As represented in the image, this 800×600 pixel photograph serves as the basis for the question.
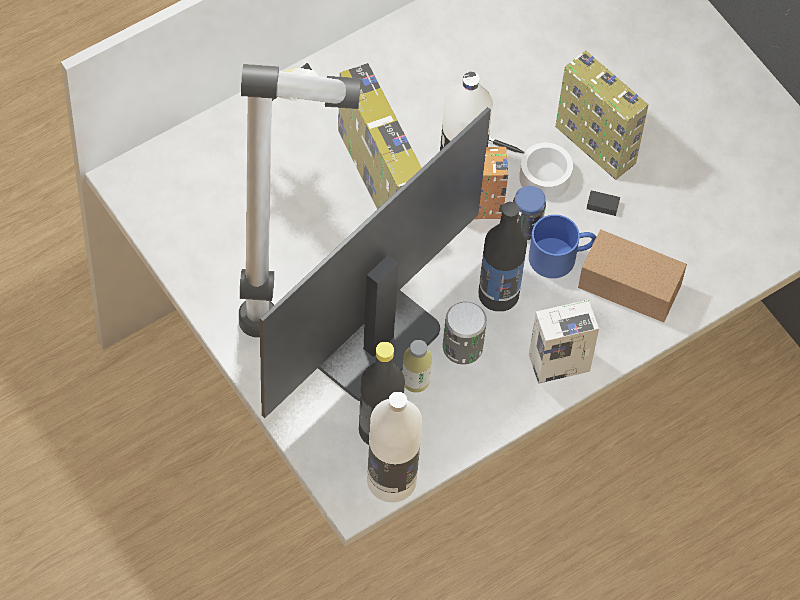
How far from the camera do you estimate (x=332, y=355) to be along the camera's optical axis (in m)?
4.791

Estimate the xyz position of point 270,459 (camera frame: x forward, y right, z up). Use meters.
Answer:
(5.460, -0.267, -0.329)

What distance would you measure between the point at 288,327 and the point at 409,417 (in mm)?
253

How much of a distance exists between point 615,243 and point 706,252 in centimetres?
19.8

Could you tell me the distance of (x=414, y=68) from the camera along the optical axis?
5.115 meters

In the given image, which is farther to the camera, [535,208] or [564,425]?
[564,425]

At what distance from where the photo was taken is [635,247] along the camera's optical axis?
4845 millimetres

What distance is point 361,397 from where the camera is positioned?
15.089 ft

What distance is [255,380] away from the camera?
15.656ft

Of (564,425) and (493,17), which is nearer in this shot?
(493,17)

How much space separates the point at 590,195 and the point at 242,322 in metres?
0.706

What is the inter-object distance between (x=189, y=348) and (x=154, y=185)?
69.1cm

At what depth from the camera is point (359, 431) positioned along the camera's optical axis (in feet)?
15.483

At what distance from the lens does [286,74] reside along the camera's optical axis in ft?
14.406

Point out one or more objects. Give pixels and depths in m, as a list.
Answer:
- box [601,115]: 4.891 m
- can [464,332]: 4.710 m

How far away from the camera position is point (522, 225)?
16.032 feet

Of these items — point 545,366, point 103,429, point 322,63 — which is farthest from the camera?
point 103,429

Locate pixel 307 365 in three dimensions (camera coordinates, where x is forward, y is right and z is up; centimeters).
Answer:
(462.4, -16.1, -11.4)
